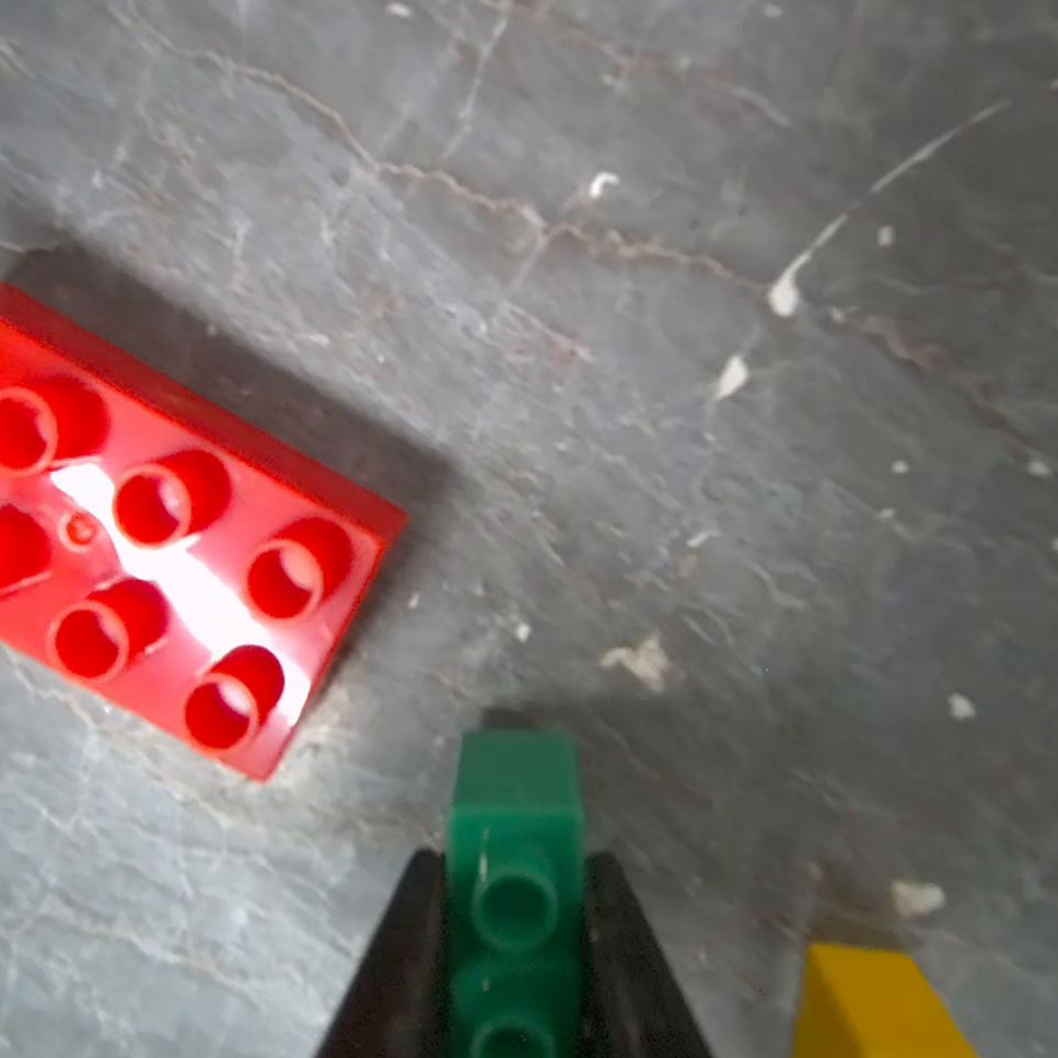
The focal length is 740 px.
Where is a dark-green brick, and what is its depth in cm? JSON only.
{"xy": [518, 795], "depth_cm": 8.6}
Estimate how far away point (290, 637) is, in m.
0.089
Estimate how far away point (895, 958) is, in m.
0.107
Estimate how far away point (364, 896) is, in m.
0.109
